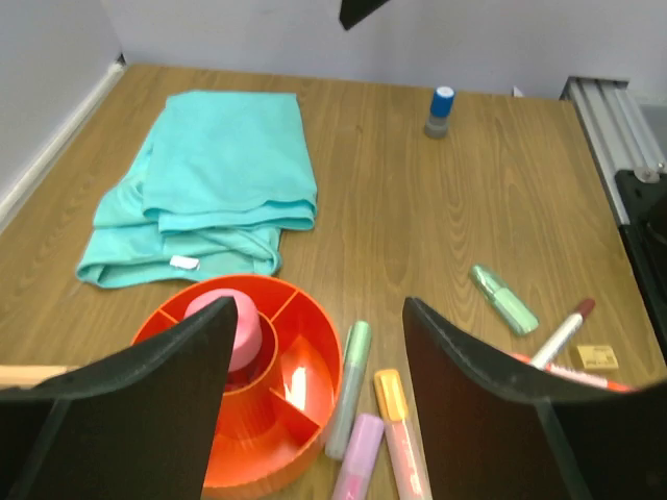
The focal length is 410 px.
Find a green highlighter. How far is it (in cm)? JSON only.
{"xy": [522, 322], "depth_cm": 38.8}
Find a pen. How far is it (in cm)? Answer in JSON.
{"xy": [409, 466], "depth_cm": 31.2}
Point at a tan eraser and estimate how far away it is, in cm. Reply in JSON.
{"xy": [596, 356], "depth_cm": 37.1}
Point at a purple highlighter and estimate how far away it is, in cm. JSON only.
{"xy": [352, 481], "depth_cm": 30.3}
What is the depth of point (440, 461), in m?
0.10
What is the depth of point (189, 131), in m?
0.53
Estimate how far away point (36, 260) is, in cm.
43.3
